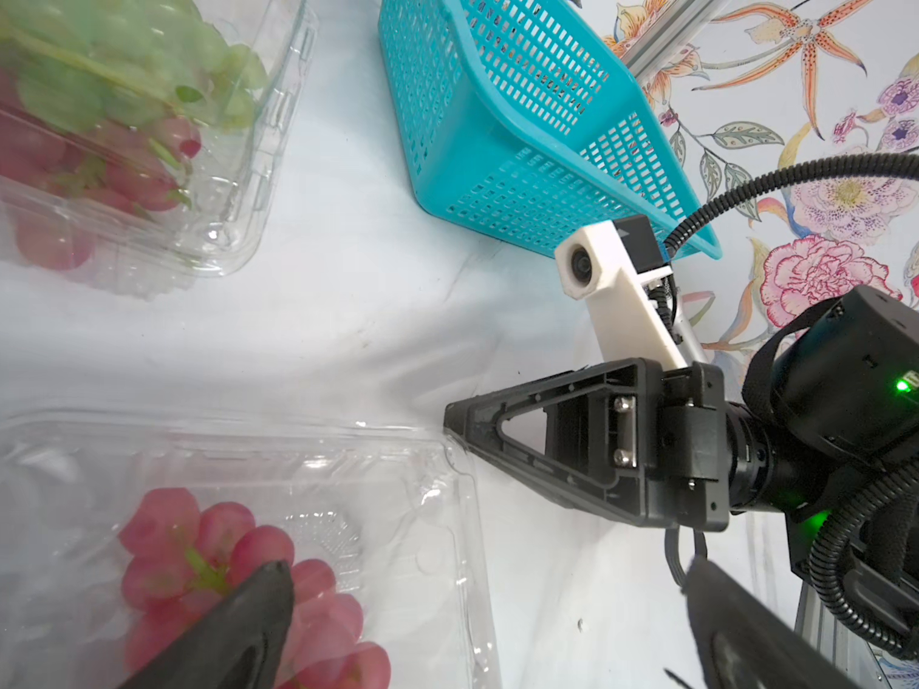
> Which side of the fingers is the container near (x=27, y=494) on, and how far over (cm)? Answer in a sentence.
Taken left-right from the claw, the container near (x=27, y=494) is located 13.8 cm to the left.
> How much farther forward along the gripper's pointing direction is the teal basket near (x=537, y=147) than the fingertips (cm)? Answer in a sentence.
The forward offset of the teal basket from the gripper's fingertips along the gripper's axis is 18.2 cm.
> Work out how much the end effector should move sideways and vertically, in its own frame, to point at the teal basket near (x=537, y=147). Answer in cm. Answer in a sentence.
The alignment correction needed for the teal basket near (x=537, y=147) in the tool frame is 2.6 cm to the right and 8.2 cm up.
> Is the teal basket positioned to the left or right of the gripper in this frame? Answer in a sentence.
To bring the tool in line with the teal basket, nudge it right.
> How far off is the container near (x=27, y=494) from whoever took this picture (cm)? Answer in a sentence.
In camera coordinates, the container near (x=27, y=494) has a depth of 12.1 cm.
